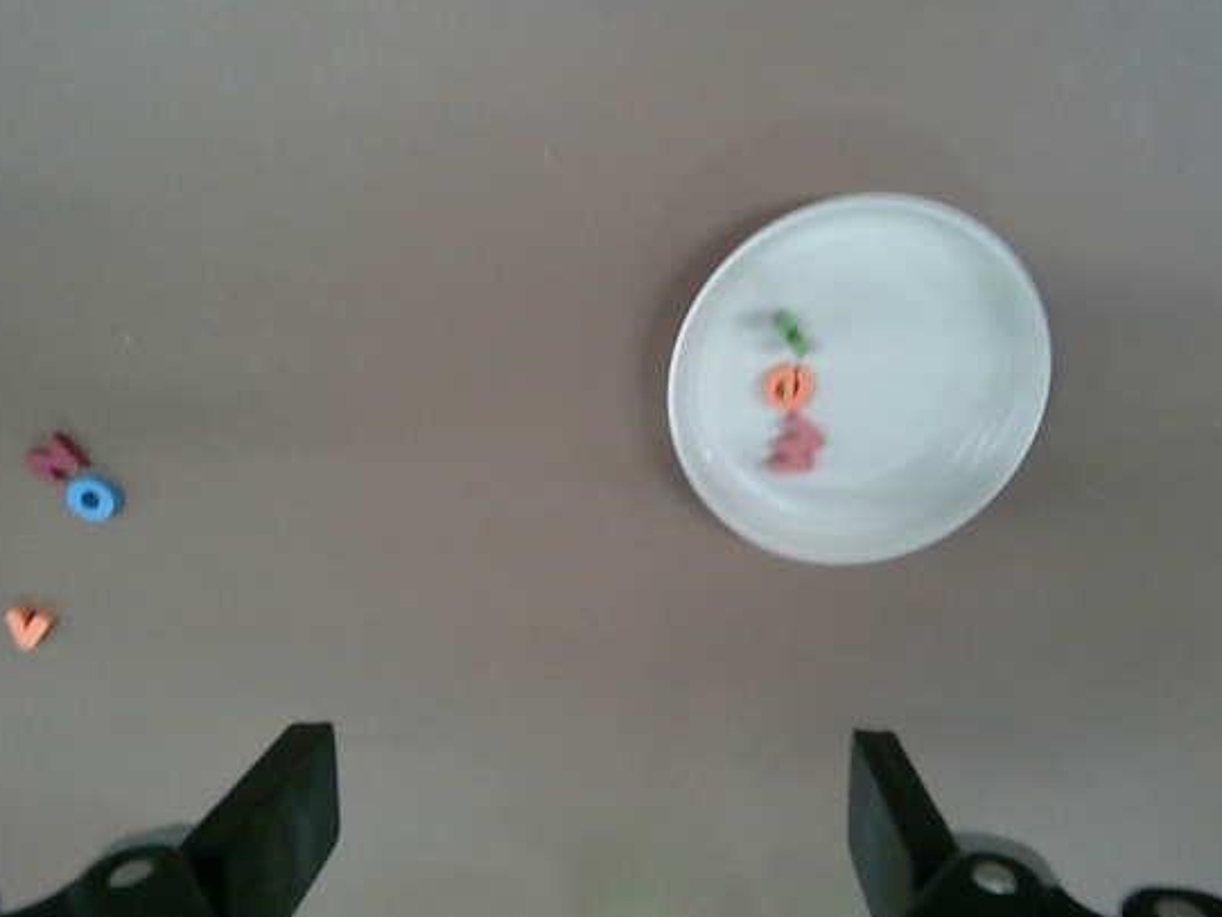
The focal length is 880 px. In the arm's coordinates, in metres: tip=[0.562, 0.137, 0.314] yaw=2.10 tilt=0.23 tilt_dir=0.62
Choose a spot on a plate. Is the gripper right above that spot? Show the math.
Plate: pixel (947, 385)
Going straight down, the gripper lands at: (619, 341)
Gap right in the image ≈ 0.175 m
Gap up in the image ≈ -0.025 m
Image right, in the arm's axes = (cos(yaw), sin(yaw)) = (cos(2.10), sin(2.10)) = (-0.505, 0.863)
Image up, in the arm's axes = (-sin(yaw), cos(yaw)) = (-0.863, -0.505)
Move = gap right × image right + gap up × image up = 0.175 × (-0.505, 0.863) + (-0.025) × (-0.863, -0.505) = (-0.067, 0.164) m
Target = tip + move = (0.562, 0.137) + (-0.067, 0.164) = (0.495, 0.301) m
Distance to move = √((-0.067)² + 0.164²) = 0.177 m
Lined up (within 0.02 m)? 0.177 ≥ 0.02, so no
